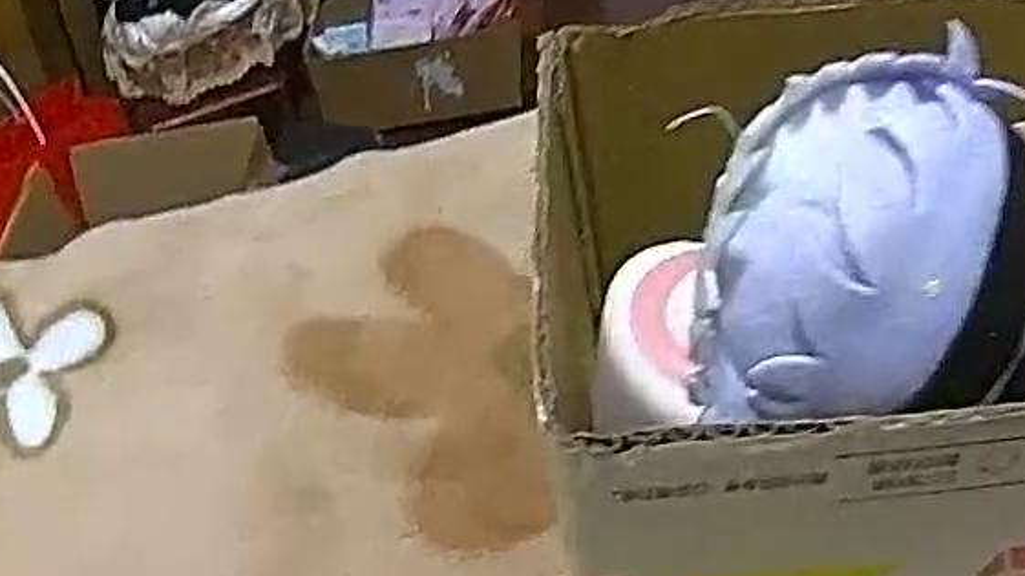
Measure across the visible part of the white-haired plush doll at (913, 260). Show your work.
Real size ≈ 5.9 cm
Opposite edges: (890, 54), (931, 408)
Size in the image = √((931 − 890)² + (408 − 54)²) = 356 px
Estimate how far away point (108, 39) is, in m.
1.11
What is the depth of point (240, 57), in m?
1.12
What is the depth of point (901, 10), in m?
0.27
